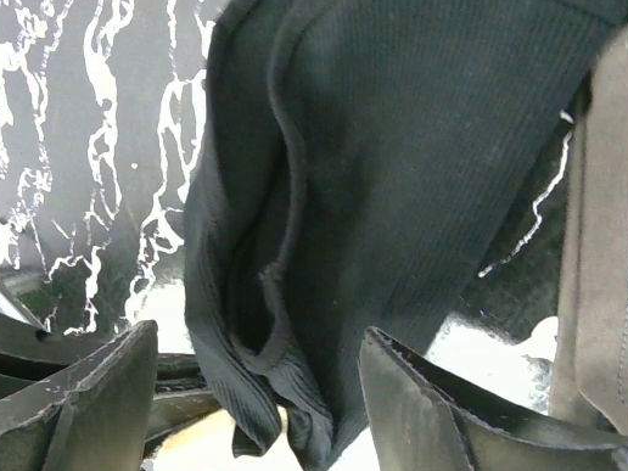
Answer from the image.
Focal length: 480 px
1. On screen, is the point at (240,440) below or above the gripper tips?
In the frame, the point at (240,440) is below the gripper tips.
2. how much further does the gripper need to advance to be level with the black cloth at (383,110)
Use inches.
That'd be 2.0 inches.
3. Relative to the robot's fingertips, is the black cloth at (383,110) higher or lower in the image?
The black cloth at (383,110) is higher in the image.
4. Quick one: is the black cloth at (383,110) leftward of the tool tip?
No.
